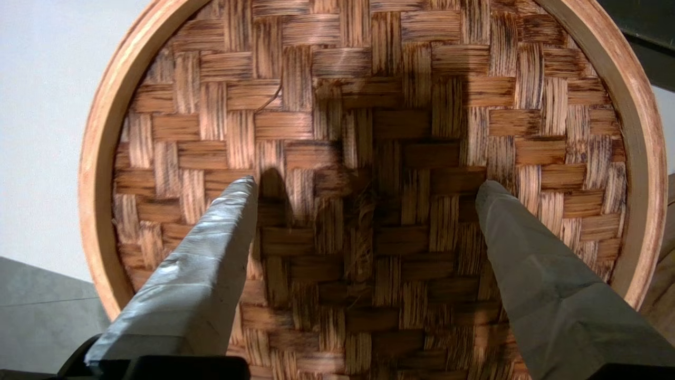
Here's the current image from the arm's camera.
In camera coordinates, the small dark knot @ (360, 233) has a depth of 6.1 in.
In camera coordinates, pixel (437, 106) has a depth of 5.7 in.
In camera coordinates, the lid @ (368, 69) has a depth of 5.7 in.
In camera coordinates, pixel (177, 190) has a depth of 6.3 in.
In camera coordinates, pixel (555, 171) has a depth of 5.9 in.
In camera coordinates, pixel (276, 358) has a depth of 6.7 in.
